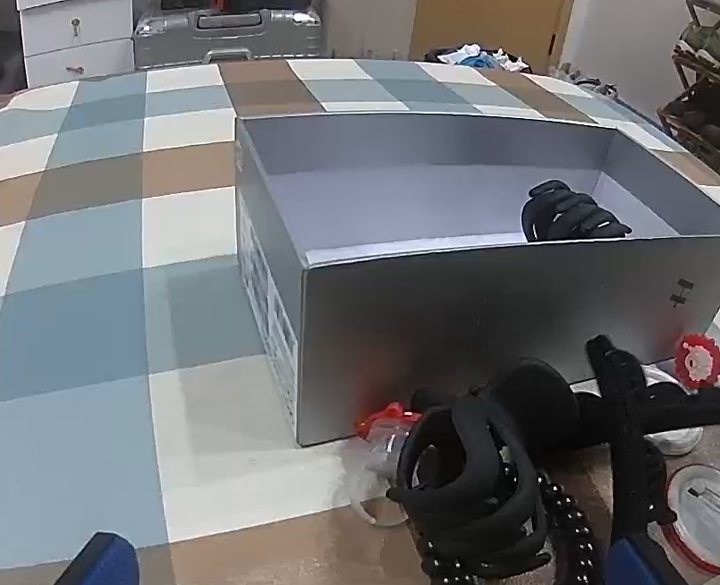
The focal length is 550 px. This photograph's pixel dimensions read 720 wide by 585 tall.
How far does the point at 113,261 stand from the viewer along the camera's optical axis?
21.7 cm

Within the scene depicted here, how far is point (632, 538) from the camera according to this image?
0.09m

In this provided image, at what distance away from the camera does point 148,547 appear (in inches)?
4.83

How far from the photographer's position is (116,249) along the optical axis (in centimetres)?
22.4

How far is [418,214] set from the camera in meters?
0.23

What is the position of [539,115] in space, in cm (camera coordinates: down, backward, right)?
(-15.4, -43.5, 14.9)

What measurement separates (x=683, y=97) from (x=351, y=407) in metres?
1.80

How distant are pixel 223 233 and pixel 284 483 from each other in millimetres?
129

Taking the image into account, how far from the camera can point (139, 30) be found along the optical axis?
1.16 m

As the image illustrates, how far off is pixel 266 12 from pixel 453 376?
1.31m

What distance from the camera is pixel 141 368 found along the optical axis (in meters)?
0.17

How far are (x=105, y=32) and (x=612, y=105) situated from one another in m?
1.36

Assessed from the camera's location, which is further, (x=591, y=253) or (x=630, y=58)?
(x=630, y=58)

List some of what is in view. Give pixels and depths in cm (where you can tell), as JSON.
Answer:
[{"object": "long black hair clip", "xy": [631, 463], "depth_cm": 13.3}, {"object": "grey open box", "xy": [461, 311], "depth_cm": 13.9}, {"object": "small red-lidded jar", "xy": [389, 436]}]

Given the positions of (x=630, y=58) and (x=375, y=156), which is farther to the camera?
(x=630, y=58)

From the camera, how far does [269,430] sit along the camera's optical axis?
0.516 ft

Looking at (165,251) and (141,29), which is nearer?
(165,251)

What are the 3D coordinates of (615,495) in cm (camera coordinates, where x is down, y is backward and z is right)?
(5.3, -13.1, 7.0)
